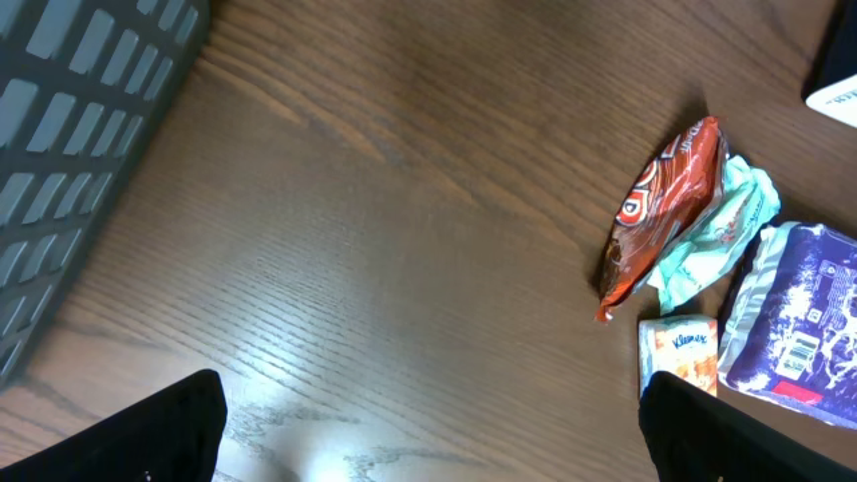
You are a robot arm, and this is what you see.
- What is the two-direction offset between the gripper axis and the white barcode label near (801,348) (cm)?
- 26.0cm right and 12.8cm down
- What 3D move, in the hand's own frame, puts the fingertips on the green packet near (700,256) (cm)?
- 18.8cm right, 7.0cm down and 19.6cm forward
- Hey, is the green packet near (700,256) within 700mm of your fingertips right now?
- yes
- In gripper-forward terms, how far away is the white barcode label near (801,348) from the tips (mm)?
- 168mm
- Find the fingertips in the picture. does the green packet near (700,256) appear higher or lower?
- higher
